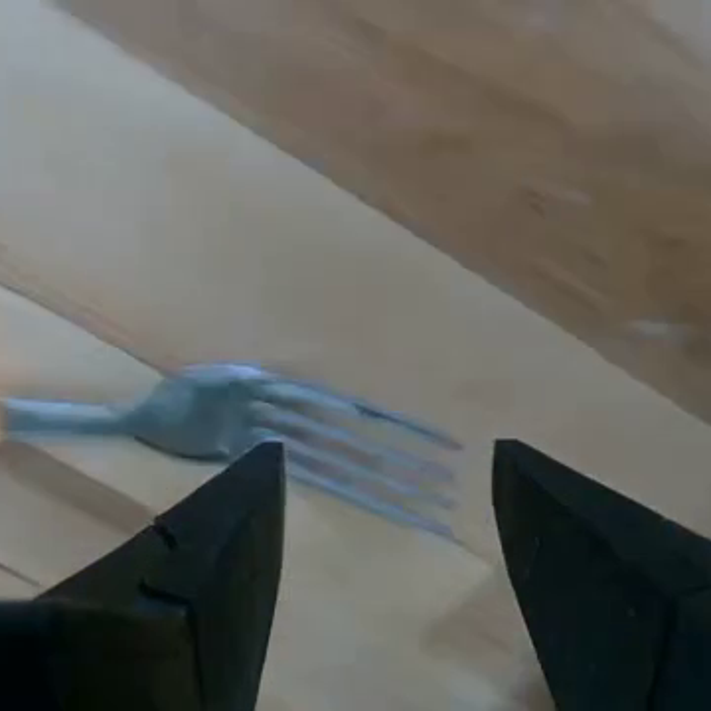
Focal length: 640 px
- What's the forward offset of the fork at pixel (x=226, y=405) from the fingertips along the tool axis? No need to be exact. Say it as you would aloud.
- three centimetres
- Left of the end effector or right of it, where's the fork at pixel (x=226, y=405)?
- left
